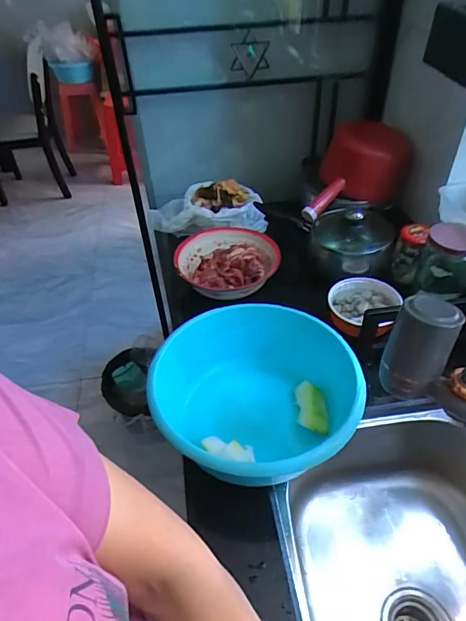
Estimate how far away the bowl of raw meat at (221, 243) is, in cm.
98.6
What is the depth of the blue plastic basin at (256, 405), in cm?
69.6
